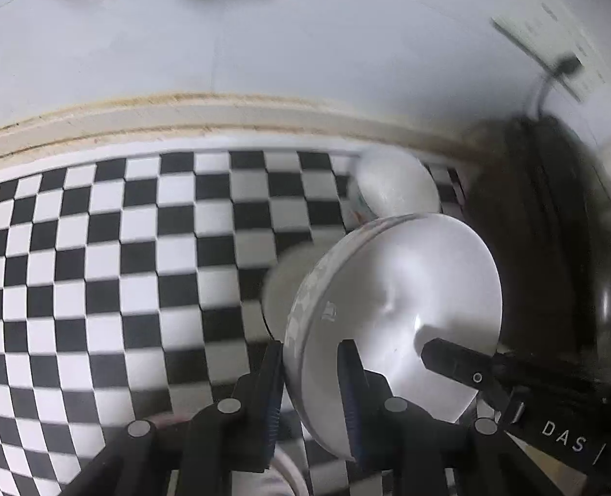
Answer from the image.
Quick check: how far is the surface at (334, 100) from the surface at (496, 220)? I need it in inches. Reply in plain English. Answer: The Euclidean distance from the surface at (334, 100) to the surface at (496, 220) measures 10.5in.
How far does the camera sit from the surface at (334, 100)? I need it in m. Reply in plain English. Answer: The surface at (334, 100) appears at a camera distance of 0.357m.
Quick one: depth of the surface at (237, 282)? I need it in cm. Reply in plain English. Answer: The surface at (237, 282) is at a depth of 30.6cm.
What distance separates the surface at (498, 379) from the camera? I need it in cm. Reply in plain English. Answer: The camera is separated from the surface at (498, 379) by 12.0cm.
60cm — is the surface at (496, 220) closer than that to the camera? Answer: Yes.
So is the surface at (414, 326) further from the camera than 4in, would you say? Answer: Yes.
